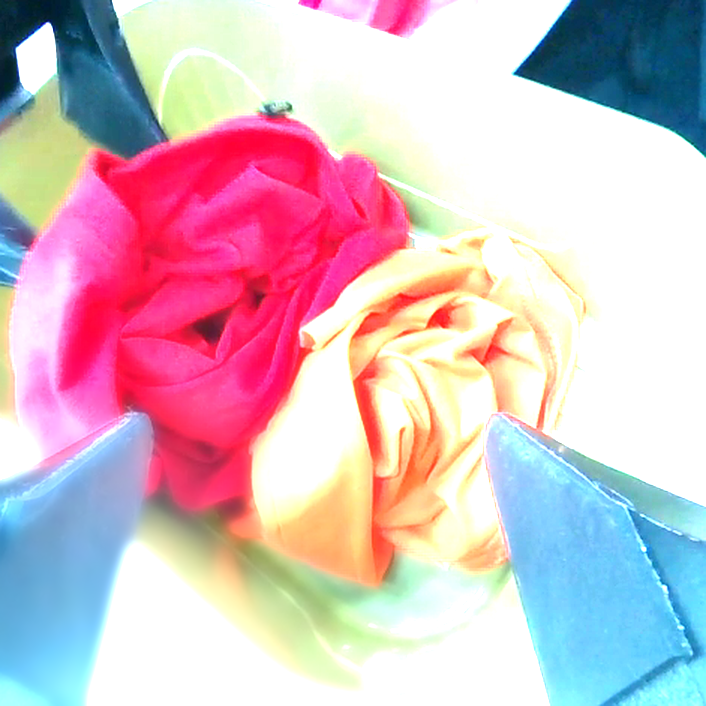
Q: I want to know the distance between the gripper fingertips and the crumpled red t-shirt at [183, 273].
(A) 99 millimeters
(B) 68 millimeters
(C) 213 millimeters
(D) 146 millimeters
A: D
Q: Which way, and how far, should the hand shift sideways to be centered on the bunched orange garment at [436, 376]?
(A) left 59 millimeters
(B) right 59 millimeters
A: B
